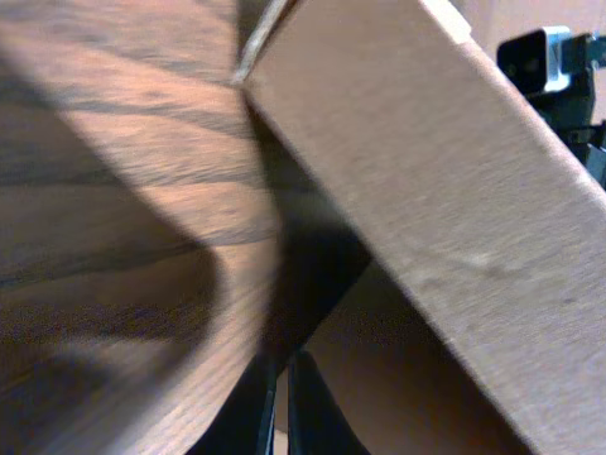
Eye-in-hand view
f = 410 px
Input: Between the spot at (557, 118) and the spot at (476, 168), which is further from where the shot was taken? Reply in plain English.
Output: Looks like the spot at (557, 118).
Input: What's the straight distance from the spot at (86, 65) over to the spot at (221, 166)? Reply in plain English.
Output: Best guess: 1.6 in.
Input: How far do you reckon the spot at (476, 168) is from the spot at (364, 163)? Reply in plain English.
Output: It's about 0.9 in.
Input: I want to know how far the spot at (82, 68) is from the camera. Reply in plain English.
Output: Around 2.4 in.
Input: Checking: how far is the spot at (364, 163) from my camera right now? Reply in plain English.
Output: Depth: 3.5 in.
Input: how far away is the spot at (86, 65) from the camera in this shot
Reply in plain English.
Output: Roughly 2.4 in from the viewpoint.
